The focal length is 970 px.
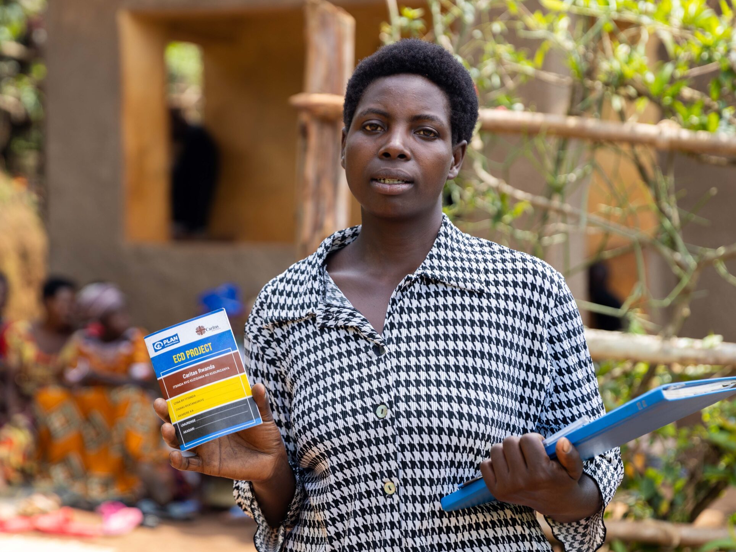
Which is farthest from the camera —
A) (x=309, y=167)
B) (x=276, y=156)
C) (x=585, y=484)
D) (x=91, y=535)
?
(x=276, y=156)

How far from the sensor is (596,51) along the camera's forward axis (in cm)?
331

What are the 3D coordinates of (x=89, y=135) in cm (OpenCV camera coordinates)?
(-191, -96, 660)

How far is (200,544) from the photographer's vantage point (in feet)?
16.7

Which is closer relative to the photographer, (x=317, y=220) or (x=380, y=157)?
(x=380, y=157)

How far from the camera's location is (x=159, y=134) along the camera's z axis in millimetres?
6862

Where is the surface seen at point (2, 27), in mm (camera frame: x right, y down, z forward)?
(-3730, -2532, 9798)

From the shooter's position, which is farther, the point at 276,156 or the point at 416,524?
the point at 276,156

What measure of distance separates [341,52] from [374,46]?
4.59m

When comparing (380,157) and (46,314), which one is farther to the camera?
(46,314)

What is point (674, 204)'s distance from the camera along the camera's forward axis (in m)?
3.29

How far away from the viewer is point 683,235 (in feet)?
18.9

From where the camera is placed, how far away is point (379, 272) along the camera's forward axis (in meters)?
1.66

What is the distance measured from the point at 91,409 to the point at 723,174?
4.07 metres

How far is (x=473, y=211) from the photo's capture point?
4.79m

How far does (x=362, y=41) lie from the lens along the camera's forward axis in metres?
7.55

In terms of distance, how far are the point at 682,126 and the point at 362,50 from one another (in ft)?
15.7

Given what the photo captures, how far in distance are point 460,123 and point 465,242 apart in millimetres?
201

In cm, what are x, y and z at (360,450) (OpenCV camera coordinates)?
(-1, 27, 153)

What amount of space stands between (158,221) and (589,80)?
424cm

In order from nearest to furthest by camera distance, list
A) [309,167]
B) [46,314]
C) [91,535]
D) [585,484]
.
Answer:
1. [585,484]
2. [309,167]
3. [91,535]
4. [46,314]

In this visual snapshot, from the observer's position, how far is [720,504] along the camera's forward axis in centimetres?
546

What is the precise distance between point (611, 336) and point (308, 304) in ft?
5.68
